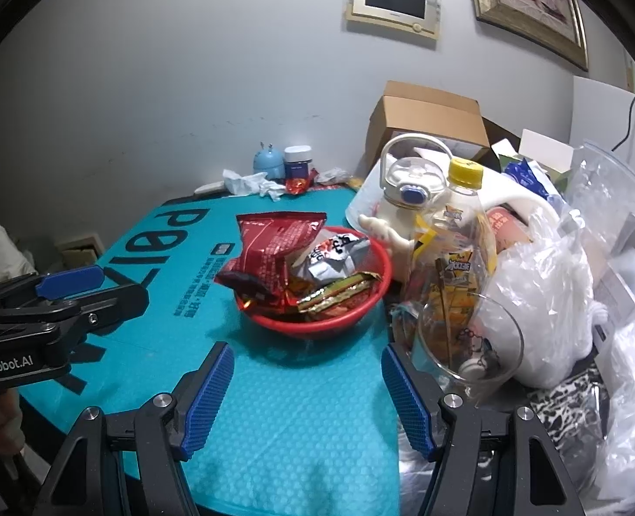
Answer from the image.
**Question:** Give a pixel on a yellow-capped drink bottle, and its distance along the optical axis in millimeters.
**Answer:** (457, 248), 186 millimetres

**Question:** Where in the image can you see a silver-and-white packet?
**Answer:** (336, 256)

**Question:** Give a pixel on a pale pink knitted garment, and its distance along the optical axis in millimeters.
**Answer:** No pale pink knitted garment in this image.

